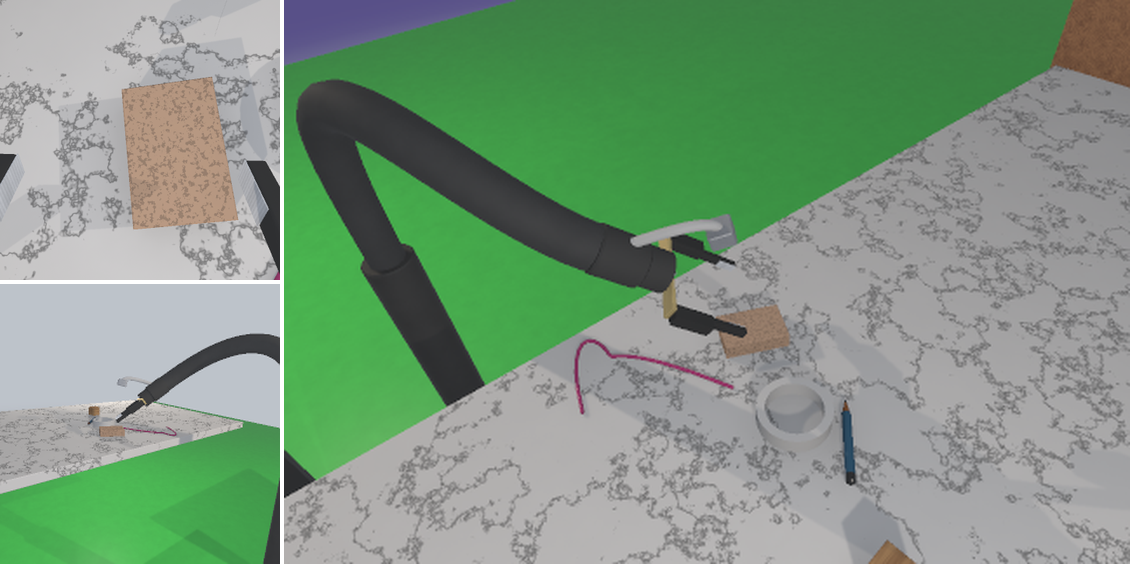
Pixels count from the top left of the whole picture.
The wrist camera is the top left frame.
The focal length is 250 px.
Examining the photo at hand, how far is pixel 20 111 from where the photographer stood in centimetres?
21.1

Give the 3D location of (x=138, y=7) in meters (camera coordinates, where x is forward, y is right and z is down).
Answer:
(0.222, -0.001, -0.116)

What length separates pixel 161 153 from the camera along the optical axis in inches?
6.44

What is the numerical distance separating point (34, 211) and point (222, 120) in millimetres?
155

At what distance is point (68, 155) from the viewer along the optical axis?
0.20 metres

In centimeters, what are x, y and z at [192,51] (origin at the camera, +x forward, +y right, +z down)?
(20.6, 4.3, -7.1)

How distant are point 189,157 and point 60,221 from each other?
0.10 m

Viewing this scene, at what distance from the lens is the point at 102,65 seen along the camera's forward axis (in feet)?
0.70

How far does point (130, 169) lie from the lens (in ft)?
0.54

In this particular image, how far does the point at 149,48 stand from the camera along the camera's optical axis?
212 mm

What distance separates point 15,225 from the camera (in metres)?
0.19

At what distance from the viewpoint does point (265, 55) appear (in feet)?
0.65

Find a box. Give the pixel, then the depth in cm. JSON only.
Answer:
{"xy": [177, 155], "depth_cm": 16.2}
